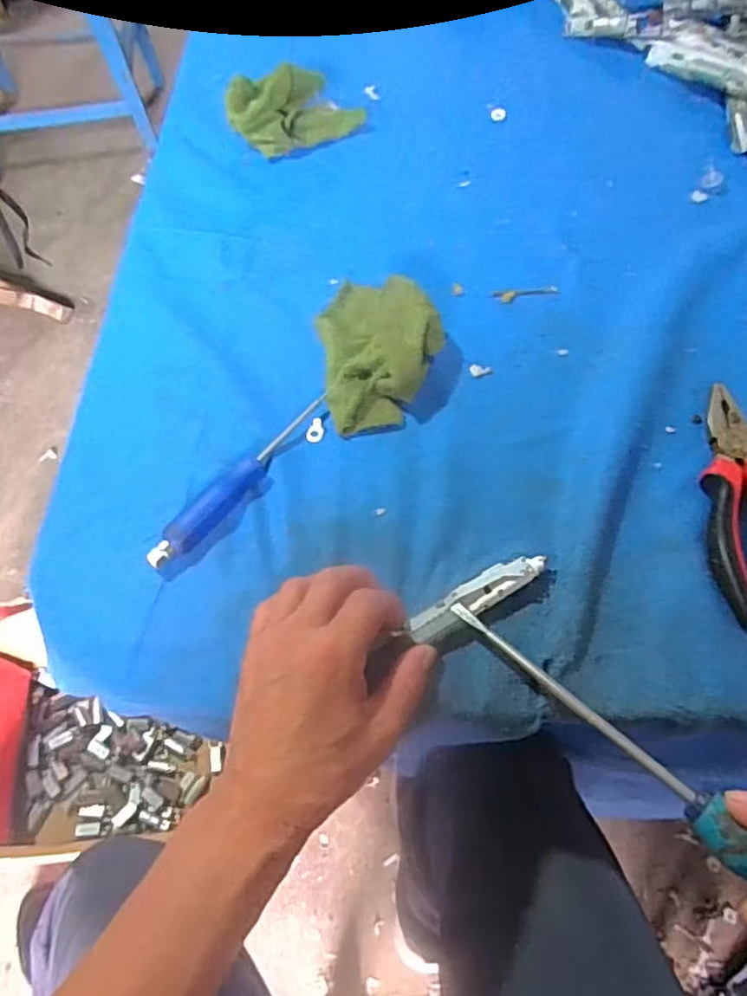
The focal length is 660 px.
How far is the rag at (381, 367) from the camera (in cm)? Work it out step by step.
Endpoints: (391, 276), (390, 429)
Actual size ≈ 10.8 cm
Apparent size = √((391 - 390)² + (429 - 276)²) = 153 px
Depth = focal length × actual size / apparent size = 660 × 10.8 / 153 = 46.6 cm
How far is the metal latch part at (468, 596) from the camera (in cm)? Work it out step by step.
Endpoints: (415, 643), (540, 556)
Actual size ≈ 8.7 cm
Apparent size = √((540 - 415)² + (643 - 556)²) = 152 px
Depth = focal length × actual size / apparent size = 660 × 8.7 / 152 = 37.8 cm
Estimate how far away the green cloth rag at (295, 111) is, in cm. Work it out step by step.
Endpoints: (224, 110), (365, 110)
Actual size ≈ 12.8 cm
Apparent size = 365 - 224 = 141 px
Depth = focal length × actual size / apparent size = 660 × 12.8 / 141 = 59.9 cm
